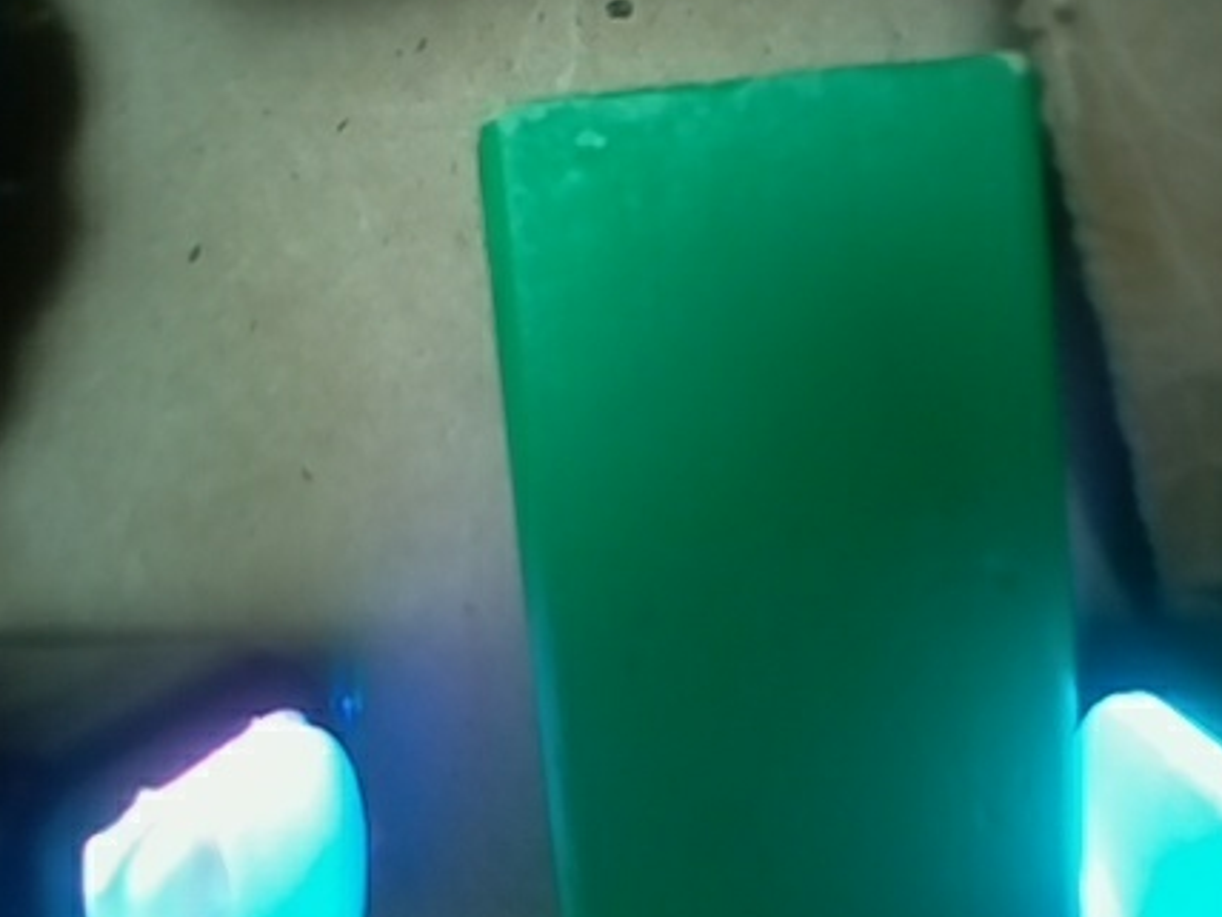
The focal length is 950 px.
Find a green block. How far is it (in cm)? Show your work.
Pixel: (783, 541)
Opposite edges: (526, 600), (1069, 547)
Size in pixels = √((1069 - 526)² + (600 - 547)²) = 546 px
Physical size ≈ 3.3 cm
Depth = focal length × physical size / size in pixels = 950 × 3.3 / 546 = 5.7 cm
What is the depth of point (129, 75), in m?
0.062
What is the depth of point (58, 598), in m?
0.065
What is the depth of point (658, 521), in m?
0.055
